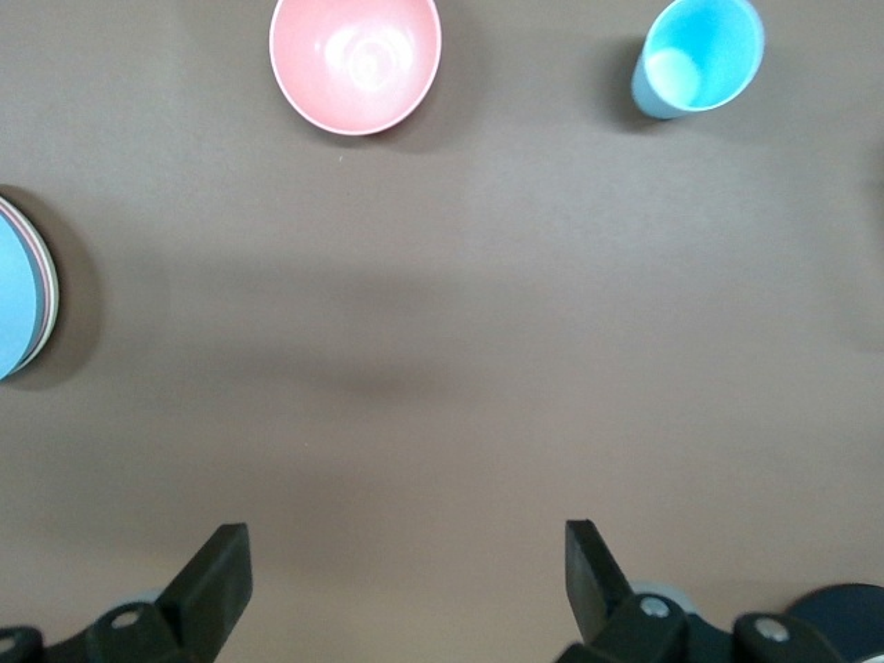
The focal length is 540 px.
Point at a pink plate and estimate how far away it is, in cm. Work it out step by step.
Position in the image: (354, 62)
Edges: (272, 67), (437, 67)
Size in pixels = 437 − 272 = 165 px
Physical size ≈ 13.2 cm
Depth = focal length × physical size ÷ size in pixels = 540 × 13.2 ÷ 165 = 43.2 cm
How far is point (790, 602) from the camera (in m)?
0.512
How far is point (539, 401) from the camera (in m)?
0.501
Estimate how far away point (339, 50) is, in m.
0.449
